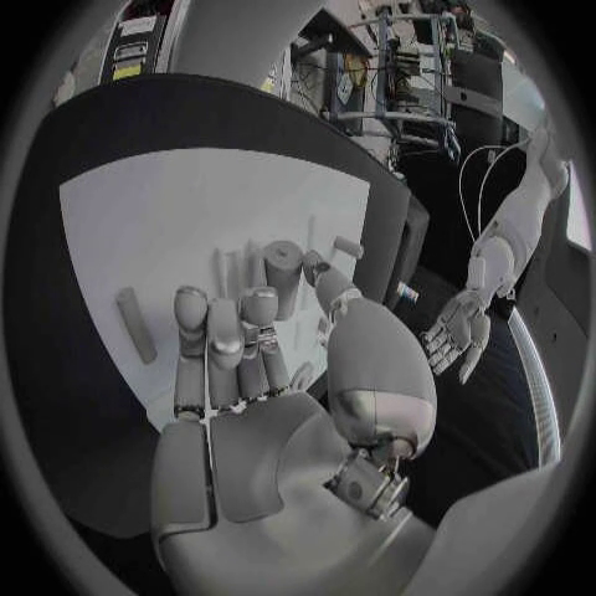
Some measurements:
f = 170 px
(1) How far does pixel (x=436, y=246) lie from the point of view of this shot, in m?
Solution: 2.207m
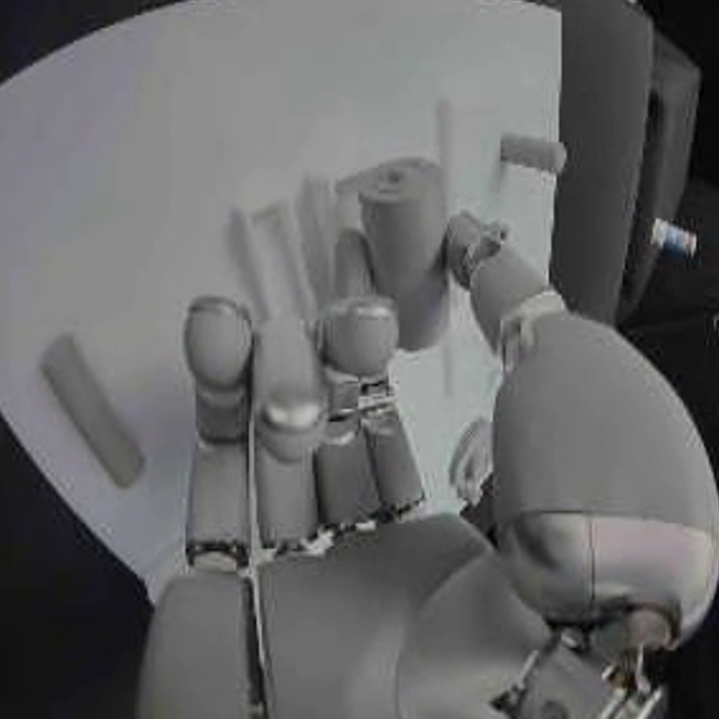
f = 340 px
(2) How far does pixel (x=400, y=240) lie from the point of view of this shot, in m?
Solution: 0.116m
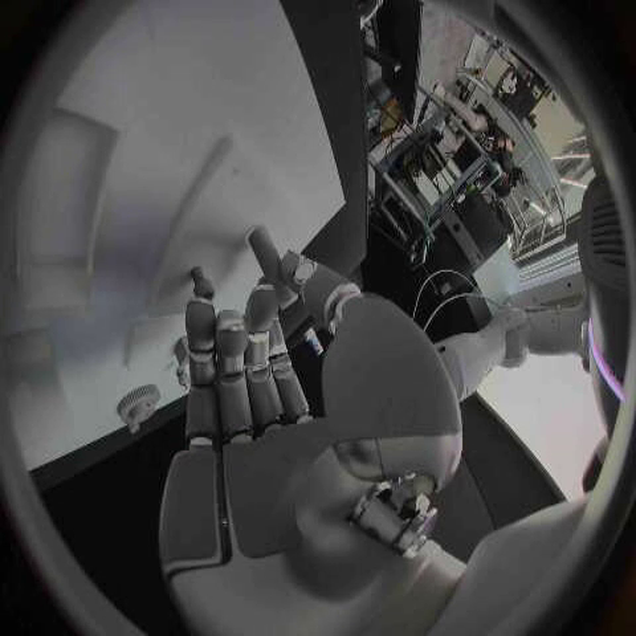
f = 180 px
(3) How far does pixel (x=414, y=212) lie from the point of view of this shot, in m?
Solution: 0.756m
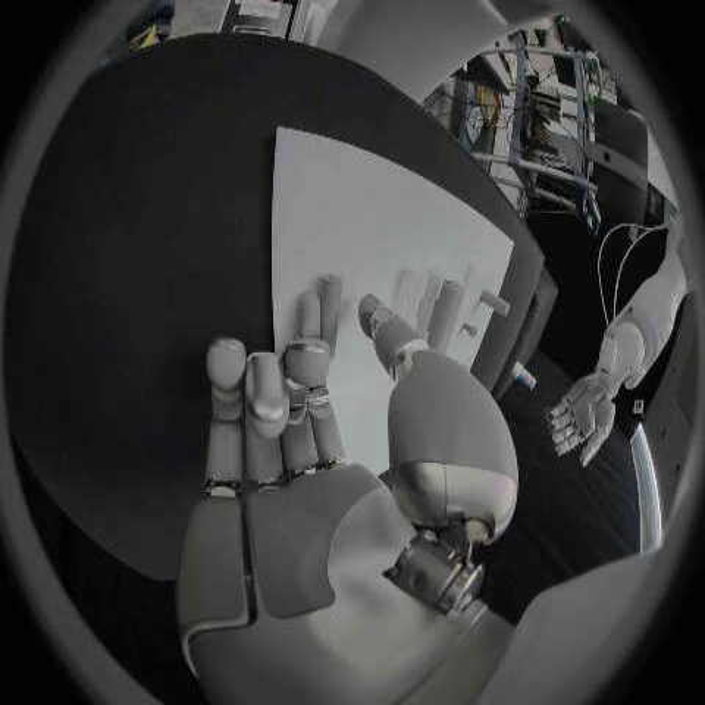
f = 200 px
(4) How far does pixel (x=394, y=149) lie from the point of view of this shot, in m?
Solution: 0.111m
